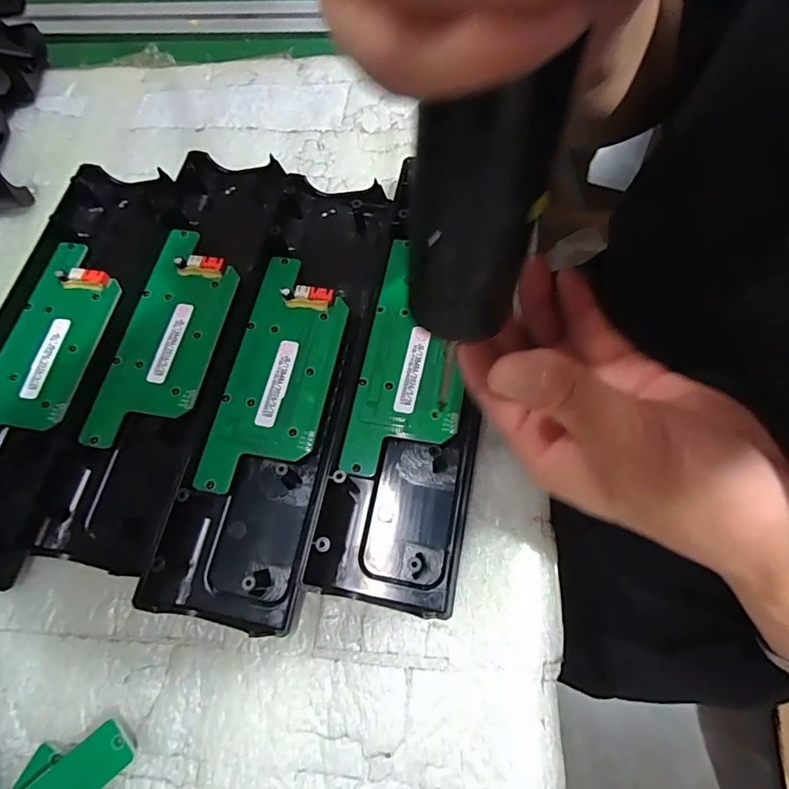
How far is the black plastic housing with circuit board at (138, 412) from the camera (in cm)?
26.3
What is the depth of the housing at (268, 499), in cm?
25.0
